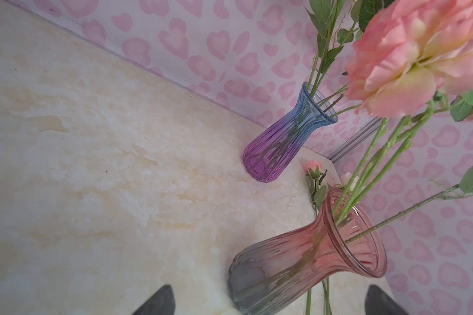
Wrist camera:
Q1. Current distance from fingertips to the vase located at (x=281, y=266)? Roughly is fine.
A1. 20 centimeters.

